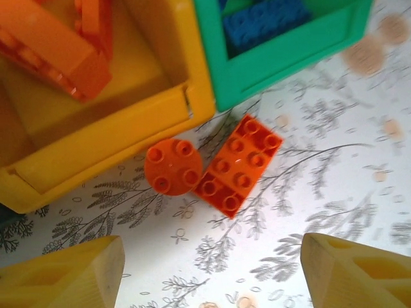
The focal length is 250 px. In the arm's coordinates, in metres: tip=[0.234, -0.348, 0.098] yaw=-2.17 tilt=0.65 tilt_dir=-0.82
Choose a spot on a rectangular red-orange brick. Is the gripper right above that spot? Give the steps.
Rectangular red-orange brick: pixel (239, 164)
Where the gripper would land: (192, 225)
Gap right in the image: about 0.028 m
Gap up in the image: about 0.039 m
Image right, in the arm's axes = (cos(yaw), sin(yaw)) = (cos(-2.17), sin(-2.17)) = (-0.564, -0.826)
Image up, in the arm's axes = (-sin(yaw), cos(yaw)) = (0.826, -0.564)
Move = gap right * image right + gap up * image up = 0.028 * (-0.564, -0.826) + 0.039 * (0.826, -0.564) = (0.016, -0.045) m
Target = tip + move = (0.234, -0.348) + (0.016, -0.045) = (0.250, -0.393) m
Length of the move = sqrt(0.016^2 + (-0.045)^2) = 0.048 m
Lined up (within 0.02 m)? 0.048 >= 0.02, so no
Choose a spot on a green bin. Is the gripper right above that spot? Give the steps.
Green bin: pixel (282, 61)
Where the gripper would land: (192, 225)
Gap right in the image: about 0.051 m
Gap up in the image: about 0.100 m
Image right, in the arm's axes = (cos(yaw), sin(yaw)) = (cos(-2.17), sin(-2.17)) = (-0.564, -0.826)
Image up, in the arm's axes = (-sin(yaw), cos(yaw)) = (0.826, -0.564)
Move = gap right * image right + gap up * image up = 0.051 * (-0.564, -0.826) + 0.100 * (0.826, -0.564) = (0.054, -0.099) m
Target = tip + move = (0.234, -0.348) + (0.054, -0.099) = (0.288, -0.447) m
Length of the move = sqrt(0.054^2 + (-0.099)^2) = 0.113 m
Lined up (within 0.02 m)? 0.113 >= 0.02, so no
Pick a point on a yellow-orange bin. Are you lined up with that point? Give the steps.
Yellow-orange bin: pixel (123, 131)
Where the gripper would land: (192, 225)
Gap right in the image: about -0.041 m
Gap up in the image: about 0.053 m
Image right, in the arm's axes = (cos(yaw), sin(yaw)) = (cos(-2.17), sin(-2.17)) = (-0.564, -0.826)
Image up, in the arm's axes = (-sin(yaw), cos(yaw)) = (0.826, -0.564)
Move = gap right * image right + gap up * image up = -0.041 * (-0.564, -0.826) + 0.053 * (0.826, -0.564) = (0.067, 0.004) m
Target = tip + move = (0.234, -0.348) + (0.067, 0.004) = (0.301, -0.344) m
Length of the move = sqrt(0.067^2 + 0.004^2) = 0.067 m
Lined up (within 0.02 m)? 0.067 >= 0.02, so no
